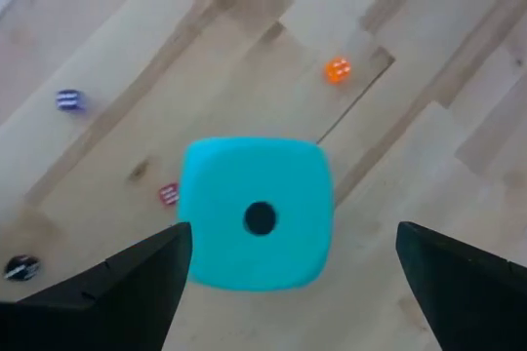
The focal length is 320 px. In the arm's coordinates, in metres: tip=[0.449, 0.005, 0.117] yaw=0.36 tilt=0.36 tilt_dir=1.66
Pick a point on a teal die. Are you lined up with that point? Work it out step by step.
Teal die: pixel (256, 190)
Spot straight below the gripper: (278, 215)
Offset right in the picture ≈ -0.012 m
Offset up in the picture ≈ 0.013 m
Picture right, in the arm's axes = (cos(yaw), sin(yaw)) = (cos(0.36), sin(0.36)) = (0.936, 0.352)
Picture up, in the arm's axes = (-sin(yaw), cos(yaw)) = (-0.352, 0.936)
Move = offset right · picture right + offset up · picture up = -0.012 · (0.936, 0.352) + 0.013 · (-0.352, 0.936) = (-0.016, 0.008) m
Goal = tip + move = (0.449, 0.005) + (-0.016, 0.008) = (0.433, 0.013) m
Length of the move = √((-0.016)² + 0.008²) = 0.018 m
Lined up (within 0.02 m)? 0.018 < 0.02, so yes
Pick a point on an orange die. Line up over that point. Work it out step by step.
Orange die: pixel (338, 66)
Spot straight below the gripper: (278, 215)
Offset right in the picture ≈ 0.053 m
Offset up in the picture ≈ 0.101 m
Picture right, in the arm's axes = (cos(yaw), sin(yaw)) = (cos(0.36), sin(0.36)) = (0.936, 0.352)
Picture up, in the arm's axes = (-sin(yaw), cos(yaw)) = (-0.352, 0.936)
Move = offset right · picture right + offset up · picture up = 0.053 · (0.936, 0.352) + 0.101 · (-0.352, 0.936) = (0.014, 0.113) m
Goal = tip + move = (0.449, 0.005) + (0.014, 0.113) = (0.463, 0.118) m
Length of the move = √(0.014² + 0.113²) = 0.114 m
Already lined up (within 0.02 m)? 0.114 ≥ 0.02, so no
